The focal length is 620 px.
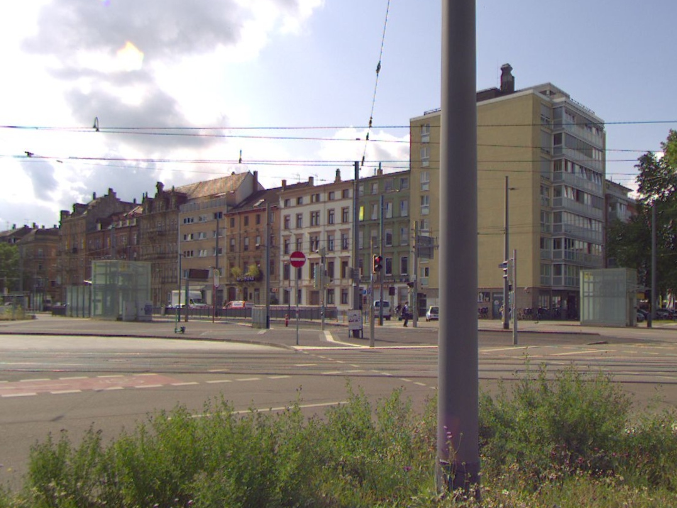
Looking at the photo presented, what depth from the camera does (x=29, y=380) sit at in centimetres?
1092

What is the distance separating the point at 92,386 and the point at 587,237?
69594mm

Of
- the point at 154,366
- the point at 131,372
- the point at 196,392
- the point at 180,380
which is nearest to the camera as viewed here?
the point at 196,392

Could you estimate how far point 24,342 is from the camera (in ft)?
64.6

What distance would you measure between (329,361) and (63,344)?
383 inches

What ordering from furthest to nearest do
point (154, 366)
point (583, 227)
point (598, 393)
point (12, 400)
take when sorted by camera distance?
1. point (583, 227)
2. point (154, 366)
3. point (12, 400)
4. point (598, 393)

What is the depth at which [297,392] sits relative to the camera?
10171 mm

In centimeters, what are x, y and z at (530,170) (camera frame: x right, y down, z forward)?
(1982, -825, 6407)

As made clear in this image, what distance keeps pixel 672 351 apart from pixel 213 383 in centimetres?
1501

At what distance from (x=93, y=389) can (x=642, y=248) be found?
200 ft

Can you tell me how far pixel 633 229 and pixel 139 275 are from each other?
46451 millimetres

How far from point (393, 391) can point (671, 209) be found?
59.1 m

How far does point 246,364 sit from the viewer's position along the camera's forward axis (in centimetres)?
1388

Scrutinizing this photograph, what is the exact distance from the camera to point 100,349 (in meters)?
17.8

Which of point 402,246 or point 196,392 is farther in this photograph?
point 402,246

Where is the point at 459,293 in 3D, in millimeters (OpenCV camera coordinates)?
(13521, 4358, 69038)

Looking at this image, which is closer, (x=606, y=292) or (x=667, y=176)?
(x=606, y=292)

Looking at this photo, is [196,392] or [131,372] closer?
[196,392]

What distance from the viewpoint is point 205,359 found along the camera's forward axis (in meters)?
15.1

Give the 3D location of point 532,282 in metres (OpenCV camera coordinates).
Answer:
(19.98, 2.84, 63.52)

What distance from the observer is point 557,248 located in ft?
218

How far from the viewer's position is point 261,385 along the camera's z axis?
10866mm

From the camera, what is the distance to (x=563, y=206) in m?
66.5
